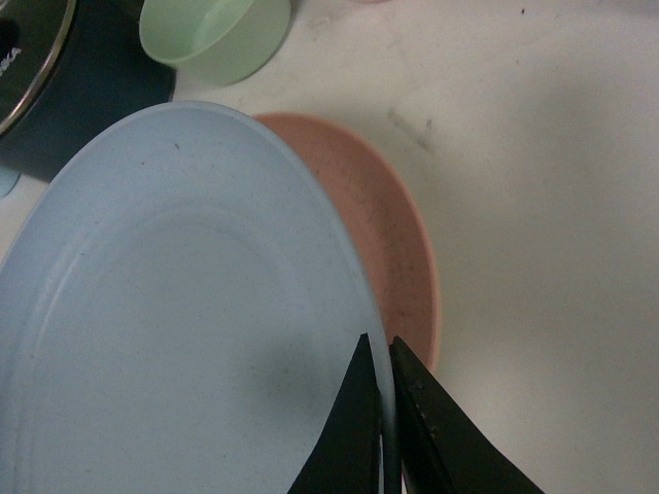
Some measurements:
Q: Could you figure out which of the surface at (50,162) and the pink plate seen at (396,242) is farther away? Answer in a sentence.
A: The surface at (50,162) is the farther one.
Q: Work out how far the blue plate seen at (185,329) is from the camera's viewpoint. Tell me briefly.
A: 140 millimeters or so.
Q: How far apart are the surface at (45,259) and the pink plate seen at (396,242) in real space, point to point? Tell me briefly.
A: Roughly 161 millimeters in a straight line.
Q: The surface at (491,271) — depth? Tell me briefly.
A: Somewhere near 199 millimeters.
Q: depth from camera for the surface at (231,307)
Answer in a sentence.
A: It's about 132 millimeters away.
